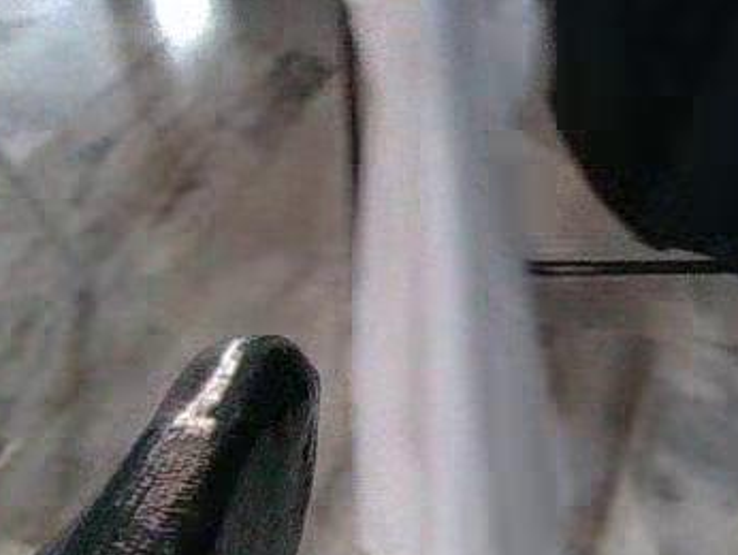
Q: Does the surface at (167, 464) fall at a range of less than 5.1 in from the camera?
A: Yes
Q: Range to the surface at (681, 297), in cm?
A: Approximately 102.8 cm
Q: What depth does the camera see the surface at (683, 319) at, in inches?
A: Approximately 39.6 in
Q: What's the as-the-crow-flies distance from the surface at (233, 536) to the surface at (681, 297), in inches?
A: Approximately 40.8 in
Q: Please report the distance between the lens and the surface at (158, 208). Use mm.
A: Approximately 1181 mm
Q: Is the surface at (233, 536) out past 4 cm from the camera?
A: Yes
